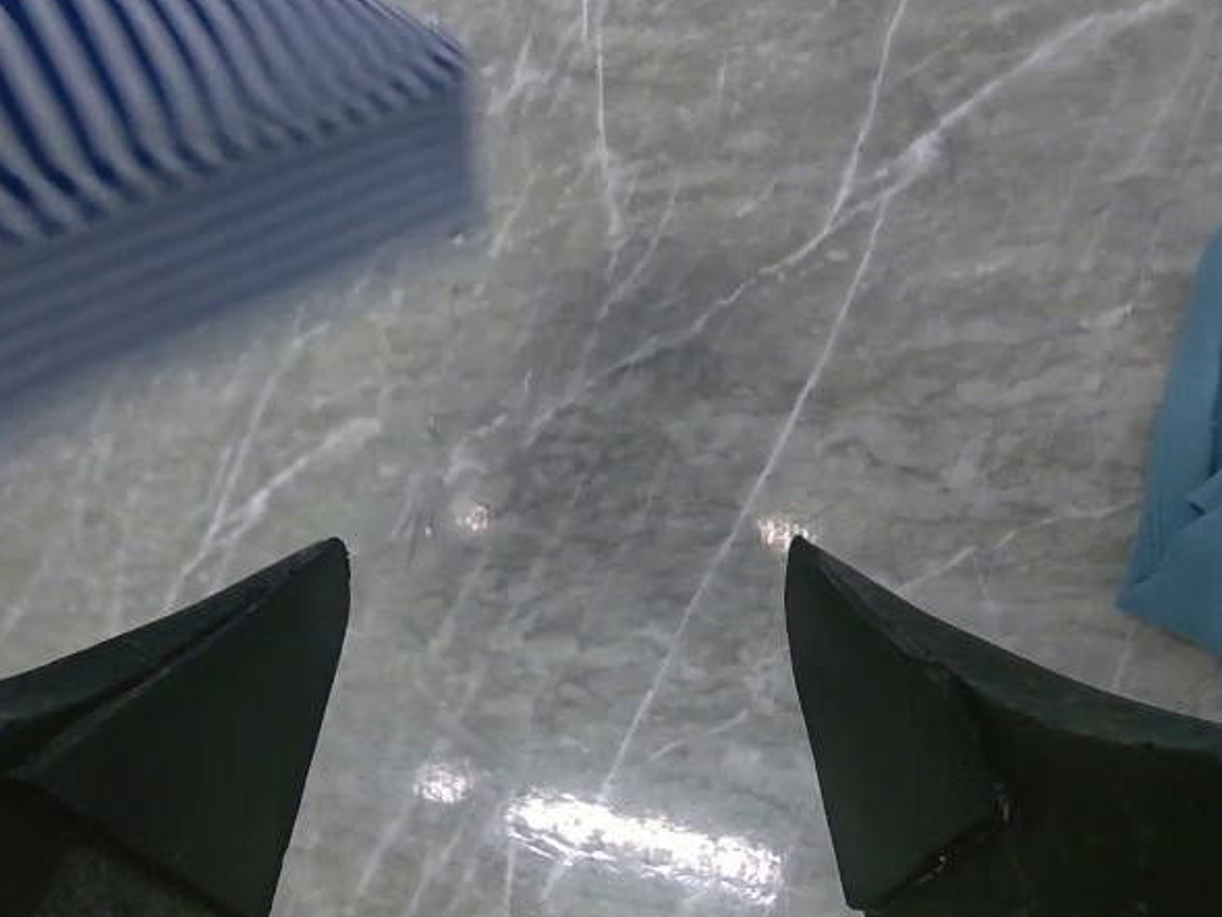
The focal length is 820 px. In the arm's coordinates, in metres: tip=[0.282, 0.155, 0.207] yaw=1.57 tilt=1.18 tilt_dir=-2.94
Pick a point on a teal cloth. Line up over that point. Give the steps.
Teal cloth: pixel (1181, 586)
Spot straight below the gripper: (805, 628)
Error right in the picture ≈ 0.121 m
Error up in the picture ≈ 0.008 m
Picture right, in the arm's axes = (cos(yaw), sin(yaw)) = (cos(1.57), sin(1.57)) = (0.001, 1.000)
Picture up, in the arm's axes = (-sin(yaw), cos(yaw)) = (-1.000, 0.001)
Move = error right × picture right + error up × picture up = 0.121 × (0.001, 1.000) + 0.008 × (-1.000, 0.001) = (-0.008, 0.121) m
Goal = tip + move = (0.282, 0.155) + (-0.008, 0.121) = (0.274, 0.276) m
Distance to move = √((-0.008)² + 0.121²) = 0.121 m
Lined up to begin with (within 0.02 m)? 0.121 ≥ 0.02, so no
